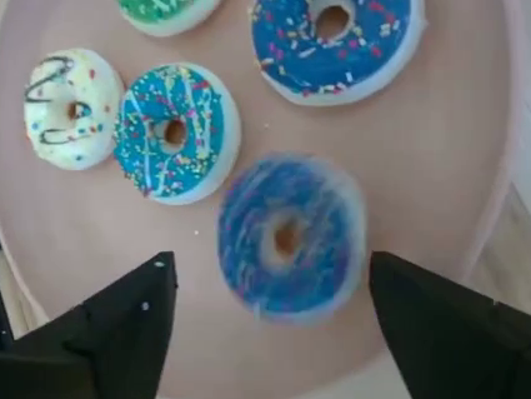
77 mm forward along the gripper axis — would that still leave it short of the small blue sprinkled donut at (176, 126)? Reply YES or NO. NO.
To line the hand up with the pink plate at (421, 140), how far left or right, and how far up or down? Report lengths in mm. right by 42 / up by 30
How far does the TCP still need to travel forward to reach the level of the pink plate? Report lengths in mm. 18
Figure out whether the small blue sprinkled donut at (176, 126) lies left or right of the hand. left
